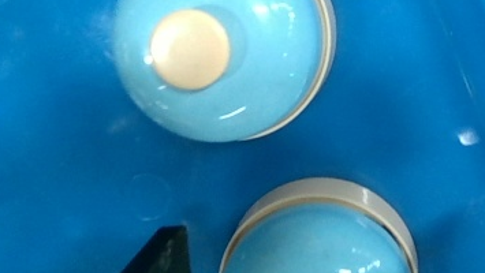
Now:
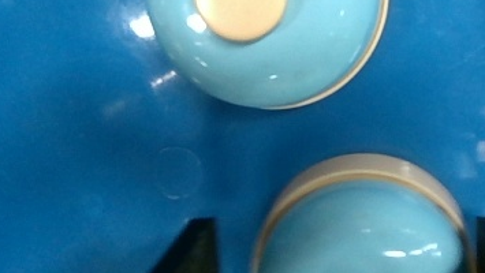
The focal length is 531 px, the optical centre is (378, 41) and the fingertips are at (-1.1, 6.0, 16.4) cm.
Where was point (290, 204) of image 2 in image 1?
[251, 223]
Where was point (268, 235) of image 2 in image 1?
[232, 251]
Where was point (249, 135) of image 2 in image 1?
[216, 159]
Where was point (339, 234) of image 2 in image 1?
[290, 254]
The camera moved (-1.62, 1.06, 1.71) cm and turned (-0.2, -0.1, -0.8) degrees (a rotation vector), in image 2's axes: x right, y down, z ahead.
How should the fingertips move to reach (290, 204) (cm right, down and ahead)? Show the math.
In image 1: (251, 223)
Lens distortion: small
Corrected for the turn = (251, 223) rotated by (0.2, 0.1, 0.8) degrees = (250, 219)
Parallax in x = 250 - 290 = -40 px
Pixels from centre = 250 - 378 = -128 px
Depth = (focal length · move right - pixels from centre · move ahead) / parallax = (531 · (-1.62) - (-128) · 1.71) / (-40) = (-860.22 - (-218.88)) / (-40) = -641.34 / (-40) = 16.0 cm
Right of the camera = (x - centre x) · depth / focal length = (290 - 378) · 16.0 / 531 = -2.7 cm
Down from the camera = (y - centre y) · depth / focal length = (204 - 41) · 16.0 / 531 = 4.9 cm
From the fingertips = (right, down, depth) - fingertips = (-2.7, 4.9, 16.0) - (-1.1, 6.0, 16.4) = (-1.6, -1.1, -0.4) cm
Between the fingers? maybe
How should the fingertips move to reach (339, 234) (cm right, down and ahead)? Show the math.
In image 1: (290, 254)
Lens distortion: small
Corrected for the turn = (290, 254) rotated by (0.2, 0.1, 0.8) degrees = (288, 251)
Parallax in x = 288 - 339 = -51 px
Pixels from centre = 288 - 378 = -90 px
Depth = (focal length · move right - pixels from centre · move ahead) / parallax = (531 · (-1.62) - (-90) · 1.71) / (-51) = (-860.22 - (-153.9)) / (-51) = -706.32 / (-51) = 13.8 cm
Right of the camera = (x - centre x) · depth / focal length = (339 - 378) · 13.8 / 531 = -1.0 cm
Down from the camera = (y - centre y) · depth / focal length = (234 - 41) · 13.8 / 531 = 5.0 cm
From the fingertips = (right, down, depth) - fingertips = (-1.0, 5.0, 13.8) - (-1.1, 6.0, 16.4) = (0.1, -1.0, -2.6) cm
Between the fingers? maybe
